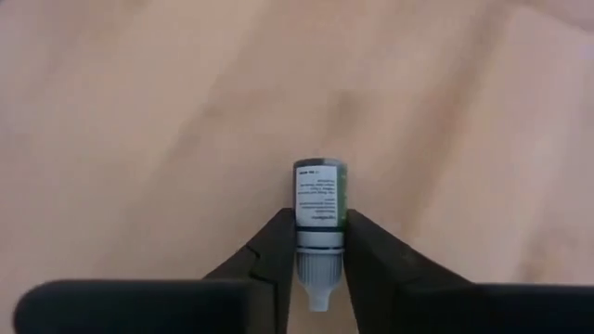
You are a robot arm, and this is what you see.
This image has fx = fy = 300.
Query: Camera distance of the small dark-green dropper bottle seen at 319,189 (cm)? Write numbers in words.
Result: nine centimetres
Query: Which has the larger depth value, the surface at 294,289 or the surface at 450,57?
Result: the surface at 450,57
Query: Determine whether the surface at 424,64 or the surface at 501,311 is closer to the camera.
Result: the surface at 501,311
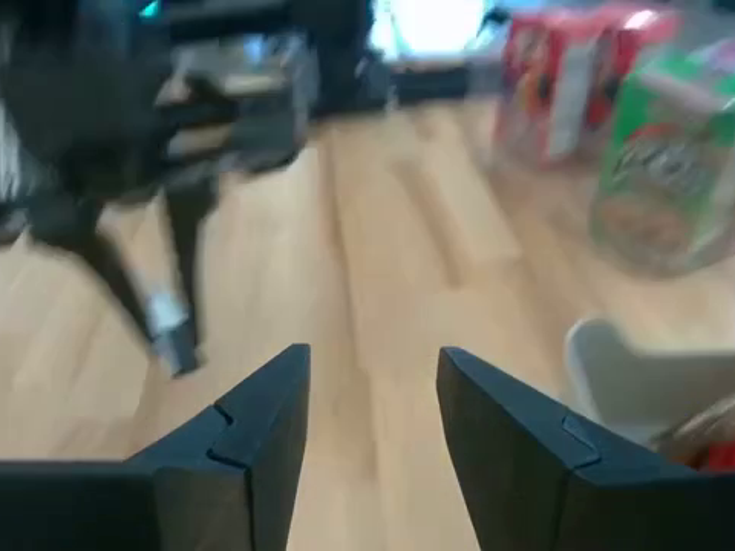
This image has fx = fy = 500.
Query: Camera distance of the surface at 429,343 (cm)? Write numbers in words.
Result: thirty-two centimetres
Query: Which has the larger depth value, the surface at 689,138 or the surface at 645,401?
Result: the surface at 689,138
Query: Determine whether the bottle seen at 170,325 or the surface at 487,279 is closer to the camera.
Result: the bottle seen at 170,325
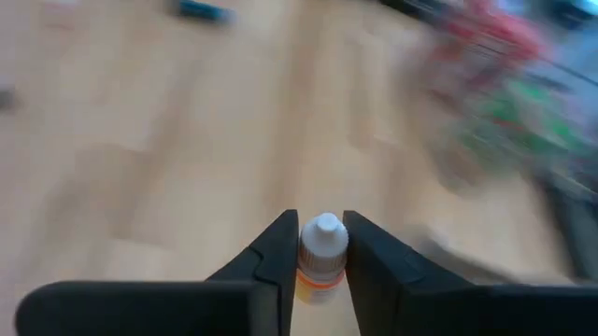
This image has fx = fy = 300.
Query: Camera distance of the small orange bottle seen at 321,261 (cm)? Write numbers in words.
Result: nine centimetres
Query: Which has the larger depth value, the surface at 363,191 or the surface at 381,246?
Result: the surface at 363,191
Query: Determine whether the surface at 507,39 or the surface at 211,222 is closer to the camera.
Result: the surface at 211,222
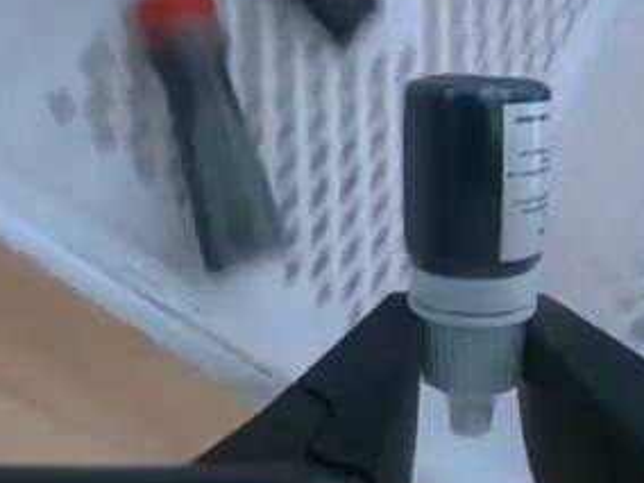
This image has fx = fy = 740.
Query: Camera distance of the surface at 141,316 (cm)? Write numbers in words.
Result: eighteen centimetres
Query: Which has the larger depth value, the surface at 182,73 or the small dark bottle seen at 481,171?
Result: the surface at 182,73
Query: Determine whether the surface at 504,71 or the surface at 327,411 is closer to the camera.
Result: the surface at 327,411
